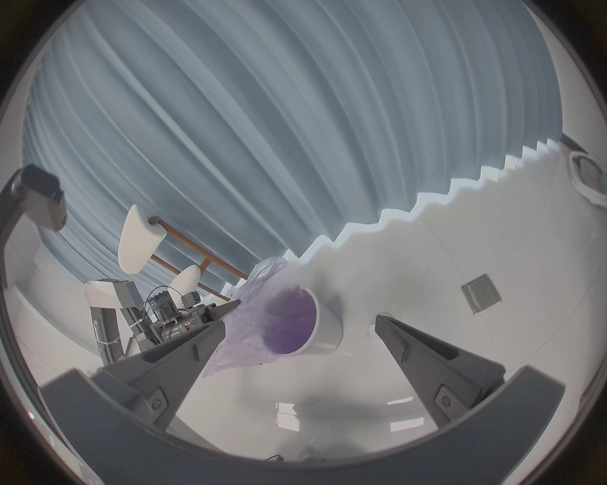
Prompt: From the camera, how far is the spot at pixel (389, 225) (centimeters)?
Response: Estimated at 74 cm.

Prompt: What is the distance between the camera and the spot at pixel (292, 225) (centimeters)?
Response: About 81 cm.

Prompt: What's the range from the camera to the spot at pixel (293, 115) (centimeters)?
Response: About 48 cm.

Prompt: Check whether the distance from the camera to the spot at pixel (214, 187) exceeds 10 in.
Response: yes

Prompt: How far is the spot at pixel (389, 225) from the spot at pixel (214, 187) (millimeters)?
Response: Straight line: 841 mm.

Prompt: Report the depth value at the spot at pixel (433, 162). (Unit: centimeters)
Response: I'd estimate 54 cm.

